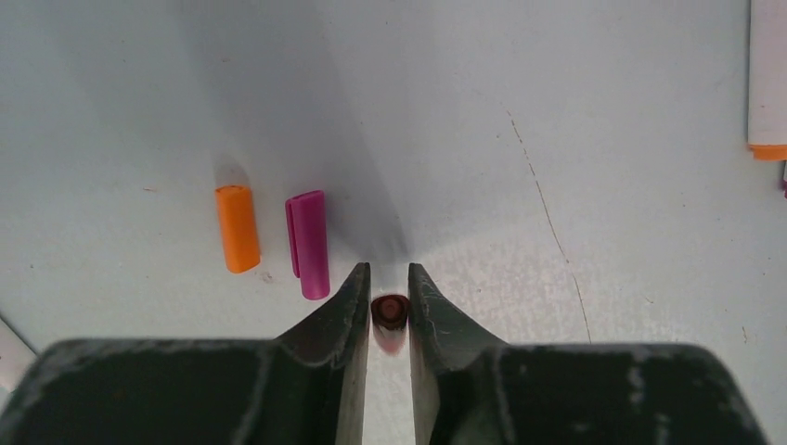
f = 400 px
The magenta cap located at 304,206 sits 4 centimeters from the gripper's fingertips.
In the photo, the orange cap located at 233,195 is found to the left of the gripper.
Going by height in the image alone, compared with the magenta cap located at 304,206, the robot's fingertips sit lower.
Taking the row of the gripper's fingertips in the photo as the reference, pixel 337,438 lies below it.
